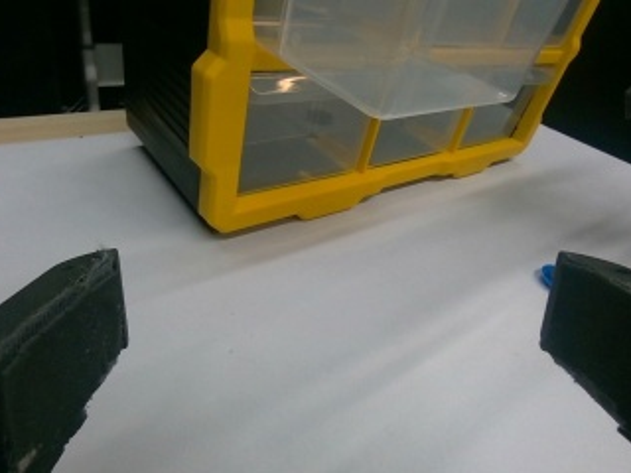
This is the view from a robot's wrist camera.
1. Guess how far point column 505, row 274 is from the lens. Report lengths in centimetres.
Approx. 31 centimetres.
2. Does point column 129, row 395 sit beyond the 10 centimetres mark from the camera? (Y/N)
Y.
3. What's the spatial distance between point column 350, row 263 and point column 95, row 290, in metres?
Approx. 0.22 metres.
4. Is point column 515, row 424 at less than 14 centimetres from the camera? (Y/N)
N.
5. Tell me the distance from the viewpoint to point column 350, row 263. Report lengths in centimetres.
Approx. 29 centimetres.
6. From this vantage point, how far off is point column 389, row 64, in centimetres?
Approx. 18 centimetres.
